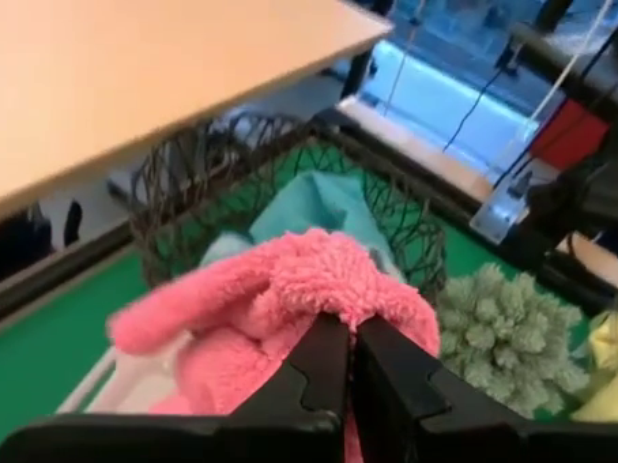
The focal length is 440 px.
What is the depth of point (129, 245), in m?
0.482
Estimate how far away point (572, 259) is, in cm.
61.4
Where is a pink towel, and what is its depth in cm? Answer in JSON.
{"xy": [249, 301], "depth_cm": 11.4}
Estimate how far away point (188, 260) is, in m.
0.469
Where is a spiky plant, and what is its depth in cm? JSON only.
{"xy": [505, 322], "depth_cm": 36.7}
